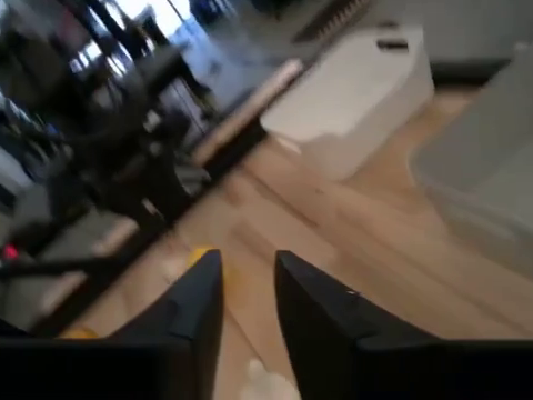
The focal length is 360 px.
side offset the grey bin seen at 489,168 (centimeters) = right: 24
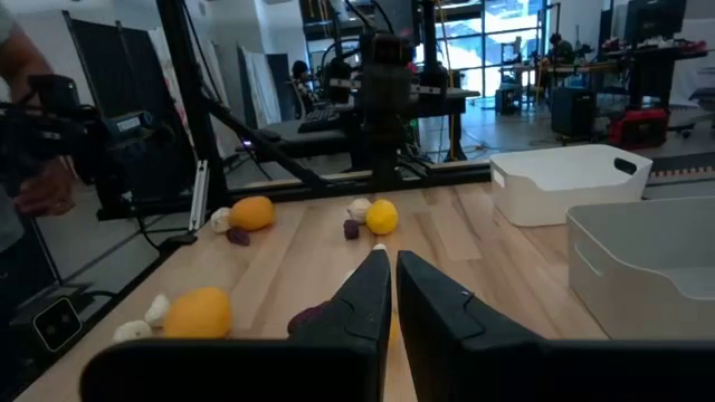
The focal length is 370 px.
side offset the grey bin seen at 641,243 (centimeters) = right: 29
